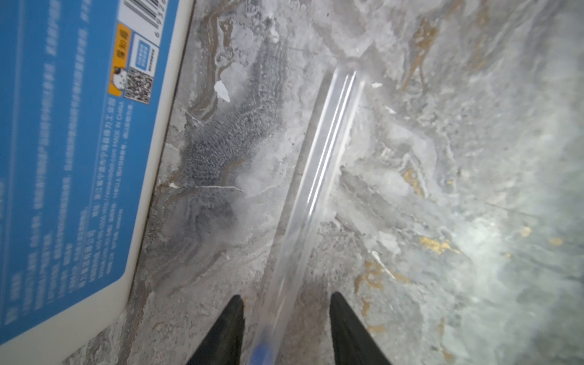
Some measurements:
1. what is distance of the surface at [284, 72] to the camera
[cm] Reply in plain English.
Along the camera's viewing axis, the surface at [284, 72] is 10.1 cm out.
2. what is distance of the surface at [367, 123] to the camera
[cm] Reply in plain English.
Along the camera's viewing axis, the surface at [367, 123] is 9.2 cm out.
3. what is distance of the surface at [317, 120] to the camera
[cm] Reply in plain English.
Along the camera's viewing axis, the surface at [317, 120] is 9.9 cm out.
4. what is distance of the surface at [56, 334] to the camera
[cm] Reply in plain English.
Along the camera's viewing axis, the surface at [56, 334] is 10.1 cm out.
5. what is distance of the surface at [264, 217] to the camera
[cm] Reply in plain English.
Along the camera's viewing axis, the surface at [264, 217] is 11.2 cm out.
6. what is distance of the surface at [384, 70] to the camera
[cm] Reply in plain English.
Along the camera's viewing axis, the surface at [384, 70] is 8.8 cm out.
